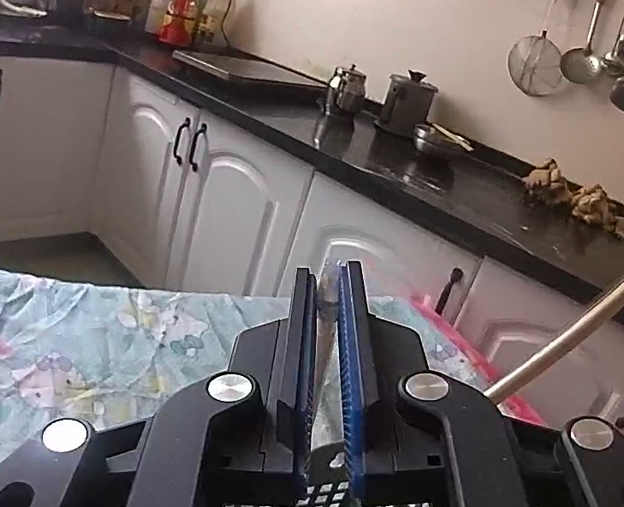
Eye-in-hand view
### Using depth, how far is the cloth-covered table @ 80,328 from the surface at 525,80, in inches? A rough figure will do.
47 inches

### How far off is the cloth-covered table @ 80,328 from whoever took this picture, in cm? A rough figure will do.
60 centimetres

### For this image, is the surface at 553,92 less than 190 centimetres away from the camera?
yes

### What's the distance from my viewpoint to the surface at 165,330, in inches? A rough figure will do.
26 inches

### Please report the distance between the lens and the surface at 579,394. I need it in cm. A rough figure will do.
80 centimetres

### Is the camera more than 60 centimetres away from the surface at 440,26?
yes

